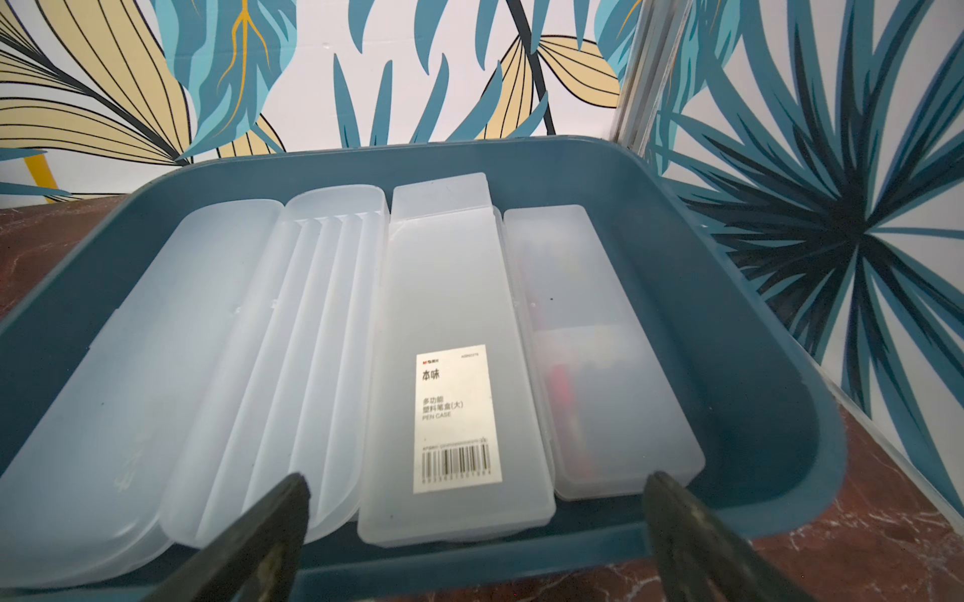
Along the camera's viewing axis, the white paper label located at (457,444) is 132 millimetres out.
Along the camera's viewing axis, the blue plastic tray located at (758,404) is 147 millimetres out.
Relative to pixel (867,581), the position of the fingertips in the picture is higher.
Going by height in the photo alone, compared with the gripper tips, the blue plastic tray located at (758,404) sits higher.
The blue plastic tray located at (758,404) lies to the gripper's right.
